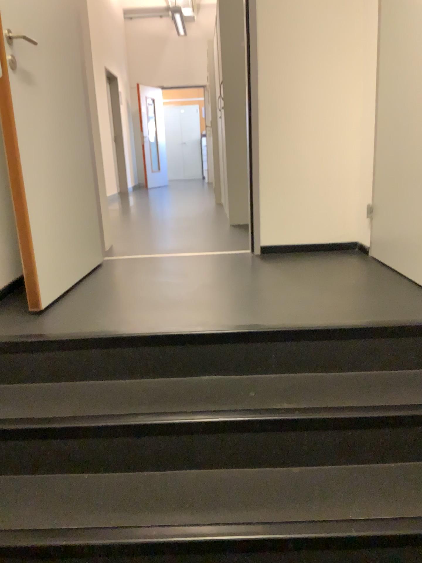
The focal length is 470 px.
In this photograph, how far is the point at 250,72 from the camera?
2.50 m

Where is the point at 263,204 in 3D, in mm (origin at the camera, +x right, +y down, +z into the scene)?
(310, -408, 2723)

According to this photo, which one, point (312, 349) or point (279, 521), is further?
point (312, 349)

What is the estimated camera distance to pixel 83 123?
8.27 feet

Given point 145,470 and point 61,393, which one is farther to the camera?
point 61,393

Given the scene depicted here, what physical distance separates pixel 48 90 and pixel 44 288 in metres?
0.85

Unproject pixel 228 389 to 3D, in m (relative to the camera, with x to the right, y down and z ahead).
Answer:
(0.06, 0.38, 1.55)

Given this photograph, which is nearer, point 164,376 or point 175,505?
point 175,505

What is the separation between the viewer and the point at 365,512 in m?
1.23

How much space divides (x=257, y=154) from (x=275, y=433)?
67.1 inches

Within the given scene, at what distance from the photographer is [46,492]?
1354 mm

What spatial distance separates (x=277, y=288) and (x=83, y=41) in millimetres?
1641

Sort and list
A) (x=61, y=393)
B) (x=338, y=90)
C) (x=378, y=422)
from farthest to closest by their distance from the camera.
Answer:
(x=338, y=90) > (x=61, y=393) > (x=378, y=422)

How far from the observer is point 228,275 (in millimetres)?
2365

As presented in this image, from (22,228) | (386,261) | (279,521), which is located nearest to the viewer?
(279,521)

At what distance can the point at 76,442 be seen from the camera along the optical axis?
1.41 m

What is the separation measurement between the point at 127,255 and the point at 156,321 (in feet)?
4.11

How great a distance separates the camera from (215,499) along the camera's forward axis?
51.2 inches

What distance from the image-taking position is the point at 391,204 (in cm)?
224

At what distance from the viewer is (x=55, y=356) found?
1.64 metres

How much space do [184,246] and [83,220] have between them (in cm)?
82

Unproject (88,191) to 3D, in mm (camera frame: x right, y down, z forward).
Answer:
(-652, -448, 2520)

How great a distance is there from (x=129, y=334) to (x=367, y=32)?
2.02 metres
